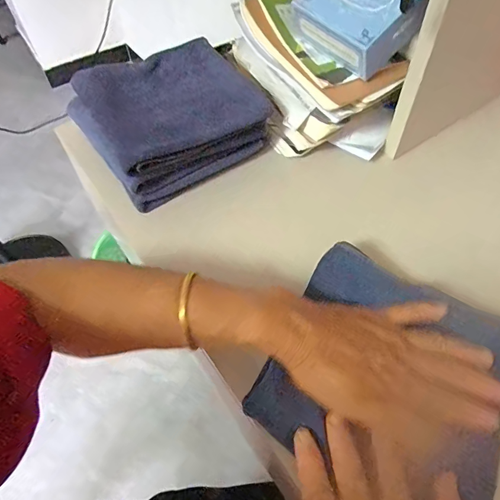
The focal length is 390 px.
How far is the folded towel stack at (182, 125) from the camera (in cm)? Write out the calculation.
Endpoints: (100, 157), (249, 78)
Actual size ≈ 19.5 cm
Apparent size = √((249 − 100)² + (157 − 78)²) = 169 px
Distance from the camera = focal length × actual size ÷ apparent size = 390 × 19.5 ÷ 169 = 45.0 cm
